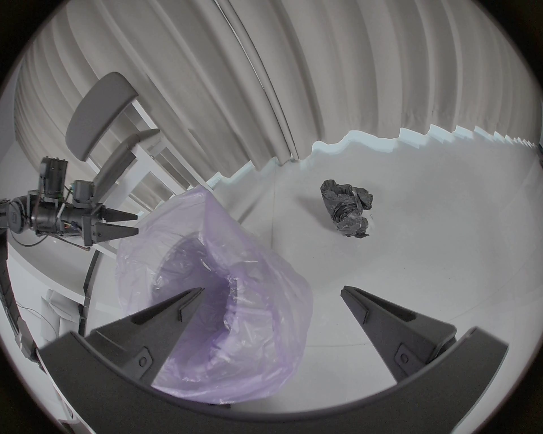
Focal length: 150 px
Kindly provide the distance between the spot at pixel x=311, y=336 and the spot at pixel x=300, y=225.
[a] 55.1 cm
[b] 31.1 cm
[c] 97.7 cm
[b]
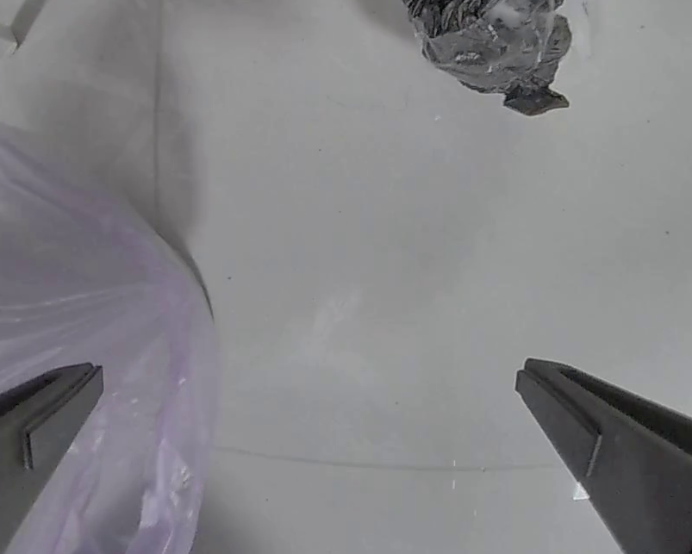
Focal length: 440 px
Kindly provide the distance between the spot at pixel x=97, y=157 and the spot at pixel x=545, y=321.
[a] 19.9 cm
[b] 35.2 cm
[b]
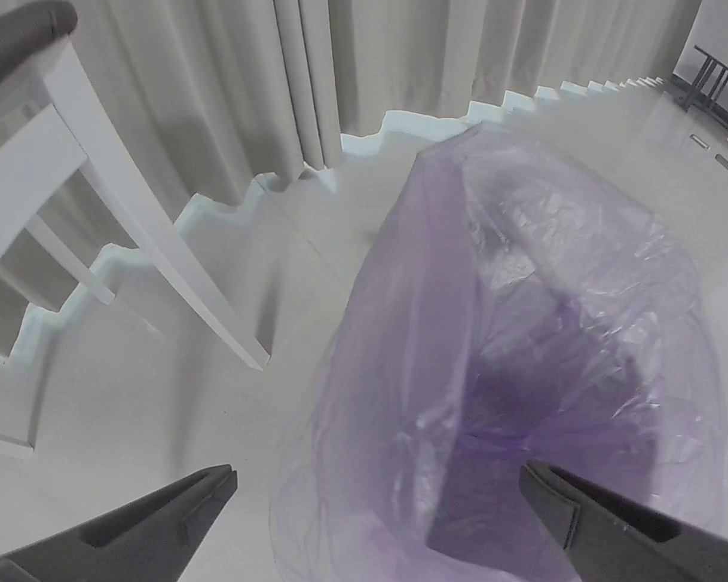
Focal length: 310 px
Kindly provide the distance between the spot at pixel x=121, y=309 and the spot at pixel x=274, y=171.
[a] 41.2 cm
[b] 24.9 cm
[a]
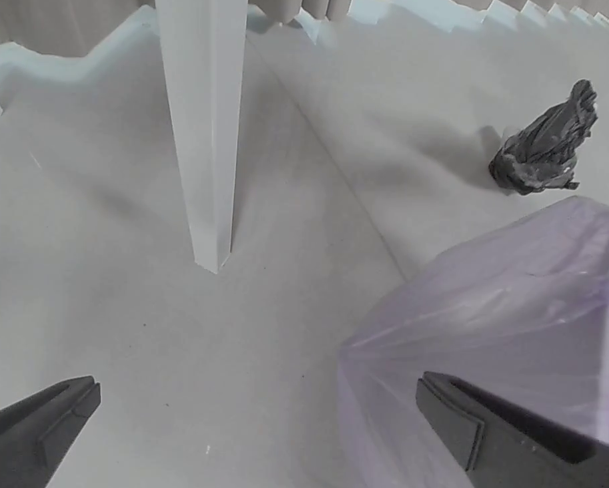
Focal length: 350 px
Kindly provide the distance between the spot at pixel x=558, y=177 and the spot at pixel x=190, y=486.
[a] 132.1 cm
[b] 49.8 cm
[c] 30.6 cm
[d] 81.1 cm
[b]
